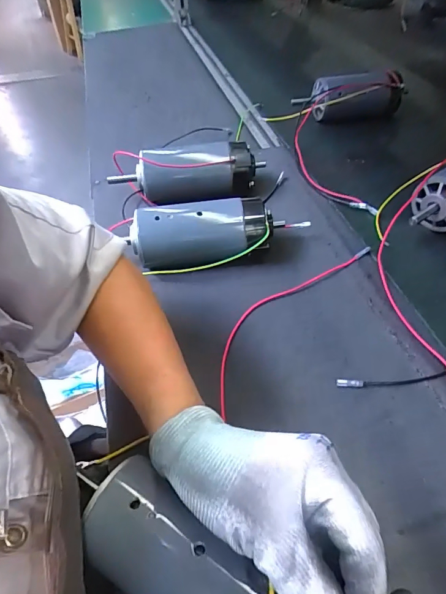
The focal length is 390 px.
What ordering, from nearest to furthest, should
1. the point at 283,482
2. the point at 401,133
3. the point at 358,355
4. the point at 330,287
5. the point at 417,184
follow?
the point at 283,482 < the point at 358,355 < the point at 330,287 < the point at 417,184 < the point at 401,133

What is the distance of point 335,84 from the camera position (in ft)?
2.373

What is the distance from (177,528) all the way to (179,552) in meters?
0.013

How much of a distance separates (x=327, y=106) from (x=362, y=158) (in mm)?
138

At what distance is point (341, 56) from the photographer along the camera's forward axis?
1.058m

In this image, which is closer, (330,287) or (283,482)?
(283,482)

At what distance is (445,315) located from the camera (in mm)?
437

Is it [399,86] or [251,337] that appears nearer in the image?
[251,337]

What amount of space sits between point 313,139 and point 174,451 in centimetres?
61.6

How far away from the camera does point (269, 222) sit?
1.604 ft

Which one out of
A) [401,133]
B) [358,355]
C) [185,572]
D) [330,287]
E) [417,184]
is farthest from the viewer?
[401,133]

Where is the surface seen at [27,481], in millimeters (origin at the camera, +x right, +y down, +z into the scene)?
(-93, 88, 188)

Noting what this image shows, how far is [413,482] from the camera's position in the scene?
326mm

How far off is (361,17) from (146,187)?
97.6 cm

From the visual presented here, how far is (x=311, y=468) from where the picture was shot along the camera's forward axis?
0.661 ft

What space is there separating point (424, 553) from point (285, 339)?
21.2 centimetres

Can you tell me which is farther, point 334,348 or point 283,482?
point 334,348

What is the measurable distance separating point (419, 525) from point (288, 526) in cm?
17.6

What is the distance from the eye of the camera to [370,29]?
1078 millimetres

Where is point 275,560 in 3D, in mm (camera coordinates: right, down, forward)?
(25, 127, 189)

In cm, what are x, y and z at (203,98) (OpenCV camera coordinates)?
(-4.6, -45.8, 90.8)

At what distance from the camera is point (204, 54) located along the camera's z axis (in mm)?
1008

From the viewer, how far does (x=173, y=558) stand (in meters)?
0.240
